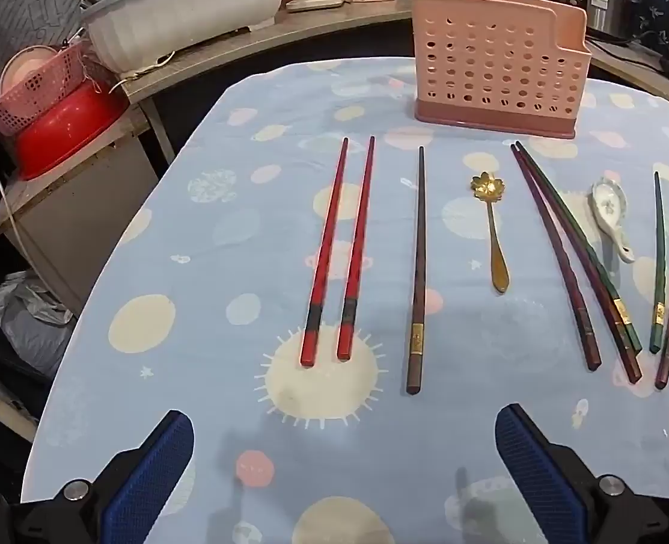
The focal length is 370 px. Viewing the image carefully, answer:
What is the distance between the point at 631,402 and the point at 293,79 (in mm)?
525

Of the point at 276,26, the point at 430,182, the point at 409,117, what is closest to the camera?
the point at 430,182

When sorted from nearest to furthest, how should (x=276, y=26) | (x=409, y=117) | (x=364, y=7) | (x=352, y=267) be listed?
(x=352, y=267)
(x=409, y=117)
(x=276, y=26)
(x=364, y=7)

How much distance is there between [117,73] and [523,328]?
77.9 centimetres

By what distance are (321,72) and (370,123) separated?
0.548 feet

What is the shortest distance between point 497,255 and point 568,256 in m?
0.057

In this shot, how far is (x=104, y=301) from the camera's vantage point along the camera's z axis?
10.13 inches

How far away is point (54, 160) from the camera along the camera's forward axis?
1.816 feet

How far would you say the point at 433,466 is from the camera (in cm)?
15.5

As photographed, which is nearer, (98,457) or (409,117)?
(98,457)

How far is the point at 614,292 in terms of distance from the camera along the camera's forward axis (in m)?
0.198

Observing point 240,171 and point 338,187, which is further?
point 240,171

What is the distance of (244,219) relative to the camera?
0.299 m

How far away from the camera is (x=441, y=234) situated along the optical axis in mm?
257

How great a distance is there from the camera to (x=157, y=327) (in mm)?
236

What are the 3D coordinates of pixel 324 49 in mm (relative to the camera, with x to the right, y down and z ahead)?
(-22, -452, 653)

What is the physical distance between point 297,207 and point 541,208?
0.199m

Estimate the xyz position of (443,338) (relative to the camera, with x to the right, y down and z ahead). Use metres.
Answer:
(0.062, 0.037, 0.202)

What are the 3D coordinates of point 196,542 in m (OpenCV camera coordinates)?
(-0.070, 0.131, 0.137)

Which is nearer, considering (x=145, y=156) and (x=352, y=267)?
(x=352, y=267)

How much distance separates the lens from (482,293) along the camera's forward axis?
8.63 inches

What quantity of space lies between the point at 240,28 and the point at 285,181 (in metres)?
0.543

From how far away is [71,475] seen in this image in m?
0.162
